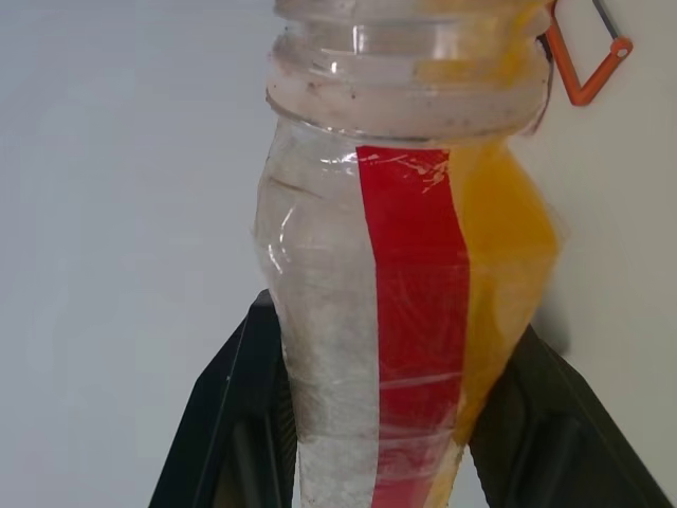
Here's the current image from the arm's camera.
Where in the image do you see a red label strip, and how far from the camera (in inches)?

406,316, 2.3 inches

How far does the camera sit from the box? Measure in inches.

Not visible.

